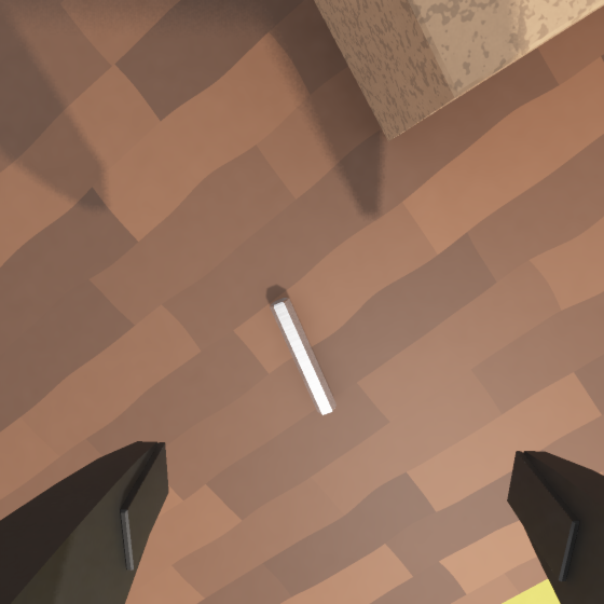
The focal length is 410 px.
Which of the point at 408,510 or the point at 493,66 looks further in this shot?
the point at 408,510

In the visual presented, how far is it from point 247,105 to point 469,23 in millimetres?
96

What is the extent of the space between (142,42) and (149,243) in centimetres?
7.6

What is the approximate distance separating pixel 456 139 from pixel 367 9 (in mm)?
71

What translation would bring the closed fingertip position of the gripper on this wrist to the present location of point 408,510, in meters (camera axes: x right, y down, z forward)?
(0.044, 0.062, 0.102)

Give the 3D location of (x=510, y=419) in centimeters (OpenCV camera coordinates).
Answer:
(9.8, 5.5, 19.4)

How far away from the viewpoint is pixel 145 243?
0.175 meters

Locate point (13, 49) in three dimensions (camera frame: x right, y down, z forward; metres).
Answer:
(-0.110, -0.096, 0.157)

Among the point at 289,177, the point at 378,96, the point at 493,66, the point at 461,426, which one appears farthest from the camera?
the point at 461,426

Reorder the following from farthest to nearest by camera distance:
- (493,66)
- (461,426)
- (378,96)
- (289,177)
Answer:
1. (461,426)
2. (289,177)
3. (378,96)
4. (493,66)

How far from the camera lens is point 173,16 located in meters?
0.154

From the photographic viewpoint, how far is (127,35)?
0.156m

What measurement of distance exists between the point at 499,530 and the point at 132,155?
0.247 metres

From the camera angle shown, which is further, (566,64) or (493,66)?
(566,64)

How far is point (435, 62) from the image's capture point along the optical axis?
0.294ft

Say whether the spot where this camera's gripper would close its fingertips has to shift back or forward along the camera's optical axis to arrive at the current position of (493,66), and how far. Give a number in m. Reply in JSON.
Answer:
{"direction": "back", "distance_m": 0.017}

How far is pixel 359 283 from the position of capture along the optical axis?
0.178 metres

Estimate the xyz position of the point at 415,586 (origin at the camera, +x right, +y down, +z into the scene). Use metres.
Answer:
(0.060, 0.151, 0.219)

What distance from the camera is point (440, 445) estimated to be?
0.649 ft

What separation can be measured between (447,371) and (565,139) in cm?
10.6

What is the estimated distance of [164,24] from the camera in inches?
6.09

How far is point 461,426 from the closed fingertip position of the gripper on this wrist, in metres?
0.113

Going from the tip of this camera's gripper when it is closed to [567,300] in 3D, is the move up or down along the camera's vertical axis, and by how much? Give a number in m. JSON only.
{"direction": "up", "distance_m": 0.044}

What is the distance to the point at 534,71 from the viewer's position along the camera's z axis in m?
0.157

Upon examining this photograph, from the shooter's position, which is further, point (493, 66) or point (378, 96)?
point (378, 96)

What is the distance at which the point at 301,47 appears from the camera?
15.6 centimetres

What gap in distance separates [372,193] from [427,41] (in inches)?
3.23
